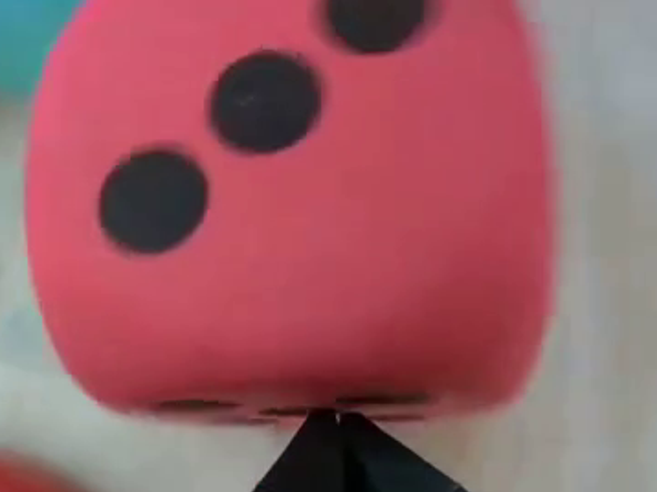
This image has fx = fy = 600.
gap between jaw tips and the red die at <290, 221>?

about 4.7cm

